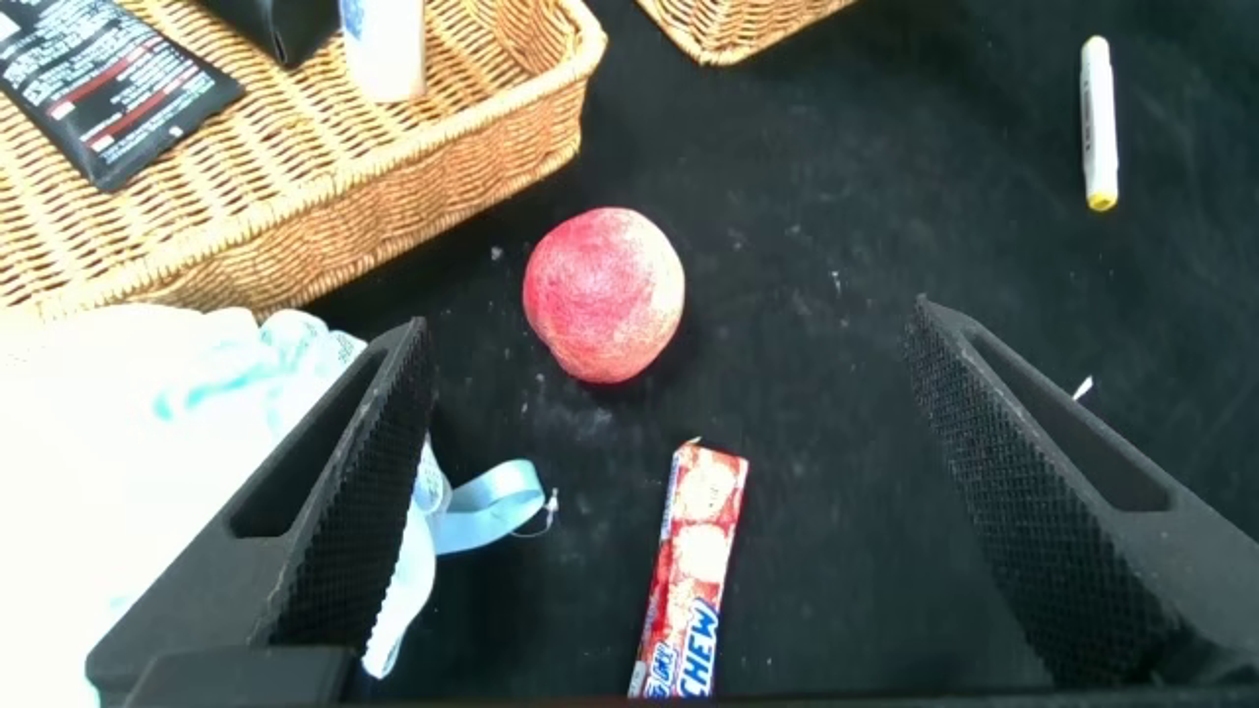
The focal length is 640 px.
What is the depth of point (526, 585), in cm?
25.2
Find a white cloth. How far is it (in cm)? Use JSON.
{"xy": [136, 394], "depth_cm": 16.0}
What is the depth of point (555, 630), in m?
0.248
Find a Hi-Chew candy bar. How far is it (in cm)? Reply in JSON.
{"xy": [693, 571], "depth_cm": 24.8}
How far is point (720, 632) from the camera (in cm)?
25.9
